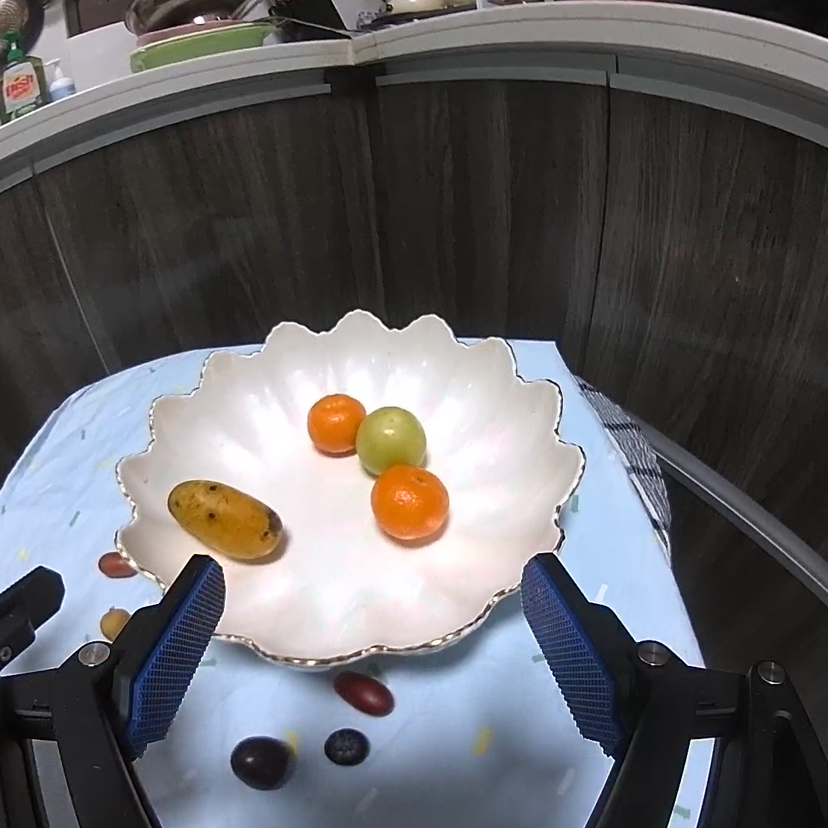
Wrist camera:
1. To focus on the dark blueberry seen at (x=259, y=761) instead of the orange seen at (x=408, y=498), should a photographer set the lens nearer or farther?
Nearer.
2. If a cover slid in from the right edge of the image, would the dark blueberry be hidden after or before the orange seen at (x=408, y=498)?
After.
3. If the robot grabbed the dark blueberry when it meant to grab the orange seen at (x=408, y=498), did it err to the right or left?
Left.
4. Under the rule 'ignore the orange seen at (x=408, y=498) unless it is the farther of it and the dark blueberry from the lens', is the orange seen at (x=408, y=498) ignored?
No.
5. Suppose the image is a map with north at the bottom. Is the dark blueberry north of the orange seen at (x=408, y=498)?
Yes.
